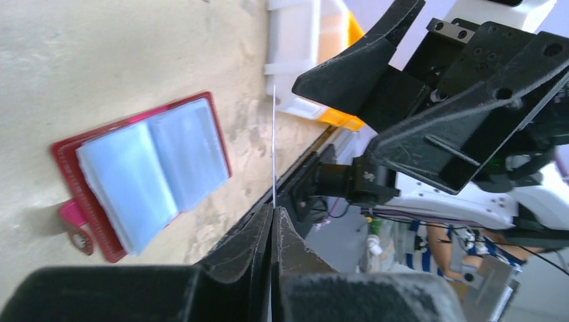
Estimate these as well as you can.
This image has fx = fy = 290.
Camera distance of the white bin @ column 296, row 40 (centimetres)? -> 38.3 cm
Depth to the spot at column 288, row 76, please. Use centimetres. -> 38.8 cm
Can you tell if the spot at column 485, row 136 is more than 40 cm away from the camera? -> no
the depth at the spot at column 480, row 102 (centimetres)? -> 15.9 cm
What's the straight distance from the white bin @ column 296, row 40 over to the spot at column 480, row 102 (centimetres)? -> 27.7 cm
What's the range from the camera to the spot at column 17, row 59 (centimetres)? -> 17.6 cm
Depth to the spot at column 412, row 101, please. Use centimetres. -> 22.0 cm
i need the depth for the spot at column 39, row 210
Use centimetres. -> 19.0 cm
